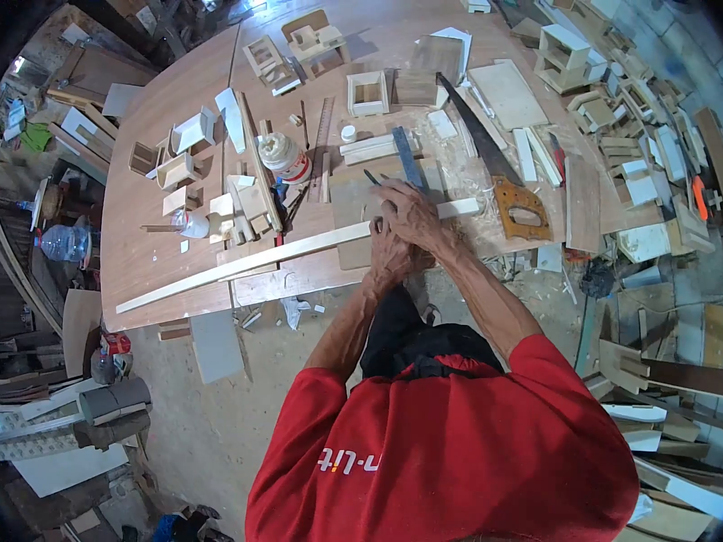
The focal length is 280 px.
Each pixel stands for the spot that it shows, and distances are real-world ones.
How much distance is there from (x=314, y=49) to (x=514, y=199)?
2.015 ft

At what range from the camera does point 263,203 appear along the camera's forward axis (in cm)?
61.1

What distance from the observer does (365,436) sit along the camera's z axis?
235 millimetres

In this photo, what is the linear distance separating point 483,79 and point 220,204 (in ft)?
2.53

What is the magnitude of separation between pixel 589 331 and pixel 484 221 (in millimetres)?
1232

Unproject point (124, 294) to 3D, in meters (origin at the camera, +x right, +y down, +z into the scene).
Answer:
(-0.919, 0.080, 0.784)

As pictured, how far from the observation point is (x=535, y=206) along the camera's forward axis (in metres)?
0.49

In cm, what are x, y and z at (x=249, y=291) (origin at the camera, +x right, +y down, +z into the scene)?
(-26.6, 4.7, 62.5)

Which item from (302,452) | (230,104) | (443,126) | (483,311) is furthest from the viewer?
(230,104)

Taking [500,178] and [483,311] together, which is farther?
[500,178]

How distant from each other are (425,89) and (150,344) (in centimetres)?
220.4

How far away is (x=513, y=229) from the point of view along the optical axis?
1.655 ft

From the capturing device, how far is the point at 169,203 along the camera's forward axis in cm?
64.9

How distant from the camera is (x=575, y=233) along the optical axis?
482 millimetres

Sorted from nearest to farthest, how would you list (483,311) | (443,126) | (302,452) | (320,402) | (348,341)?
(302,452) < (320,402) < (483,311) < (348,341) < (443,126)

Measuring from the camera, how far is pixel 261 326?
1449 mm

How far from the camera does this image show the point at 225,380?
1.49 m

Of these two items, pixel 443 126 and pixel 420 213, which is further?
pixel 443 126

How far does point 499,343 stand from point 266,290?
0.49 m

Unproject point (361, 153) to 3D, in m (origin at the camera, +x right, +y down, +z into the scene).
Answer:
(0.000, -0.265, 0.588)

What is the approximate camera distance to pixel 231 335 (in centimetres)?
140.4

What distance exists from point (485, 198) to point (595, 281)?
1.17m

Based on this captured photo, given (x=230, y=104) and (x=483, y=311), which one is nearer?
(x=483, y=311)
